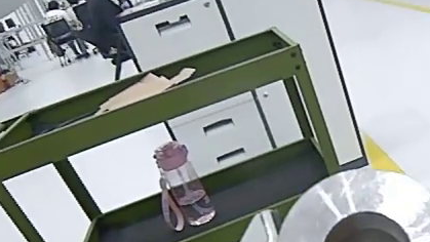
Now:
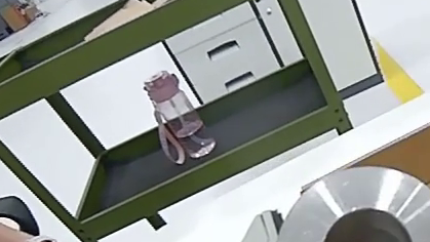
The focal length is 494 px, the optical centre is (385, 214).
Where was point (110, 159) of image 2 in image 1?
[105, 223]
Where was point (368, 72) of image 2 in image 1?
[356, 154]
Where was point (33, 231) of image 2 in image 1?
out of view
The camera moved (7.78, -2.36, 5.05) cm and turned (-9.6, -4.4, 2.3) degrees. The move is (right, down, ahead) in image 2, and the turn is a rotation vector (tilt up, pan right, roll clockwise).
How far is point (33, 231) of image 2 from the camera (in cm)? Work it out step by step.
Same point in image 1: out of view, so can't triangulate
Depth ≈ 86.7 cm
